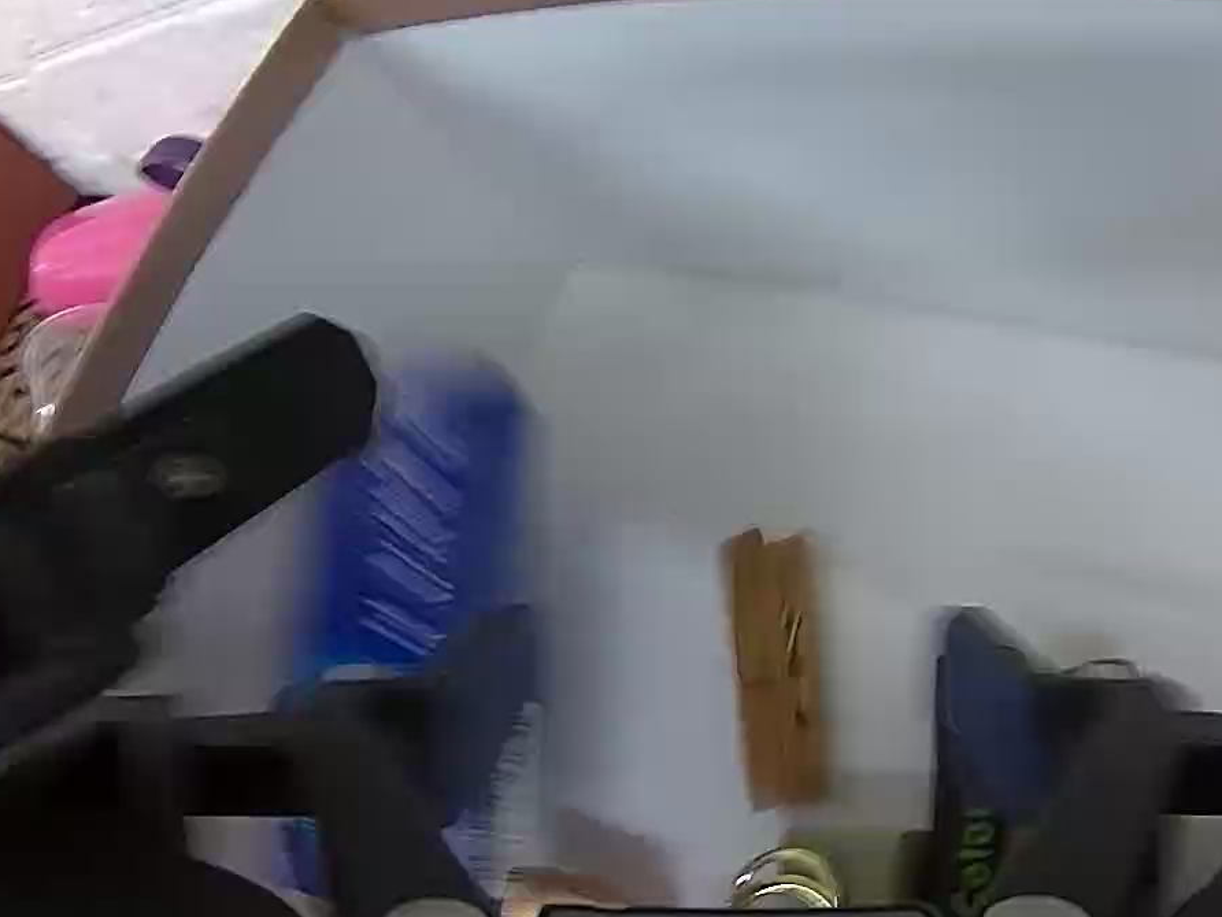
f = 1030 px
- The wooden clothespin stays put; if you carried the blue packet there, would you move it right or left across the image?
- Right.
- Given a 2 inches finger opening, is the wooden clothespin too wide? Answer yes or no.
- No.
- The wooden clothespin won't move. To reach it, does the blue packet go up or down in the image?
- Down.
